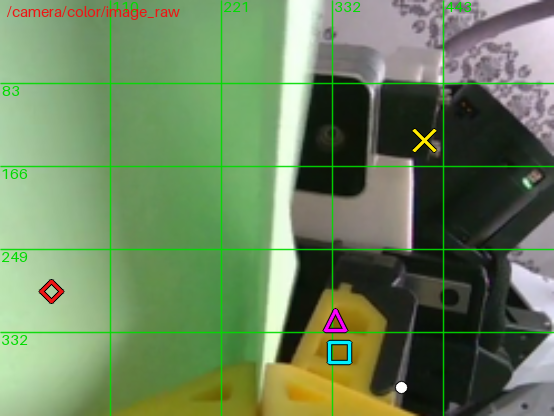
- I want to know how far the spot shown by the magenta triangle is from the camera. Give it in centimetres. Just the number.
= 16.4
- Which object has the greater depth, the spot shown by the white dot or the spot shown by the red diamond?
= spot shown by the white dot
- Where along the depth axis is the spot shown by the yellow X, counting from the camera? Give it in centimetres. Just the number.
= 17.8
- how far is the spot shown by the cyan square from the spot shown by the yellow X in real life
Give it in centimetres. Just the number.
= 6.8
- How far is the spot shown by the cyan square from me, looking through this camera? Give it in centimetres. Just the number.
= 15.2
